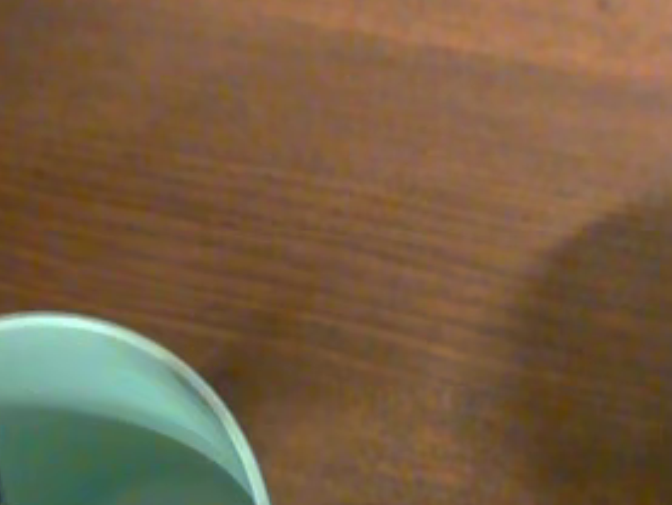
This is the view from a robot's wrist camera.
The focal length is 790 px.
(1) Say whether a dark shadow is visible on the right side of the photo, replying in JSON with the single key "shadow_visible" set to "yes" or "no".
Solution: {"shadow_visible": "yes"}
(2) Tell me the distance between the camera and pixel (185,496). Measure in centimeters. Return JSON.
Solution: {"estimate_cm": 19.9}
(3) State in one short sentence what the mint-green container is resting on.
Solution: The mint-green container is resting on a brown wooden surface.
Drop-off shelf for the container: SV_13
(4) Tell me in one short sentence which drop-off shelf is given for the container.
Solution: The drop-off shelf for the container is SV_13.
(5) How far does pixel (47,91) lie from the point of view of this shot (centimeters)? Return JSON.
Solution: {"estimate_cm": 26.3}
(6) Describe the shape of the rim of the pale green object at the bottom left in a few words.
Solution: Round, curved rim
(7) how about the mint bowl at pixel (59,491), is it farther than 10 cm from the camera
Return JSON.
Solution: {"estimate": true}
